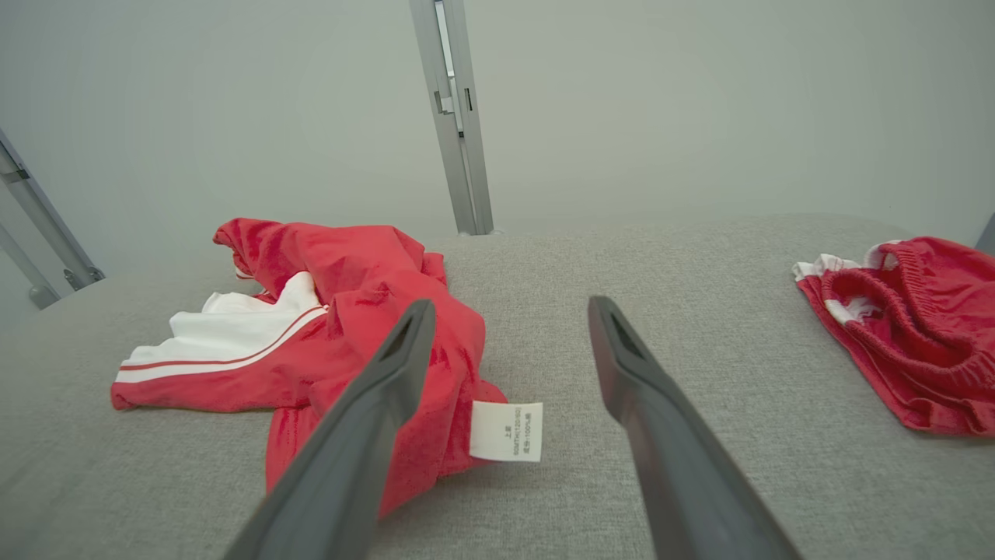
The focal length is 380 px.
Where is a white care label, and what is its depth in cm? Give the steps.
Location: (506, 428)
Edge pixels: (471, 430), (541, 432)
Apparent span = √((541 − 471)² + (432 − 430)²) = 70 px
Physical span ≈ 3.1 cm
Distance = focal length × physical span / apparent span = 380 × 3.1 / 70 = 16.8 cm
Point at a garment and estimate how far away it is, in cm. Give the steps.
Location: (270, 351)
Edge pixels: (266, 472), (398, 231)
Apparent span = √((398 − 266)² + (472 − 231)²) = 275 px
Physical span ≈ 19.1 cm
Distance = focal length × physical span / apparent span = 380 × 19.1 / 275 = 26.4 cm
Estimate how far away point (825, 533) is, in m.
0.16
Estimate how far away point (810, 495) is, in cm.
17.1
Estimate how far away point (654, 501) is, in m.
0.07
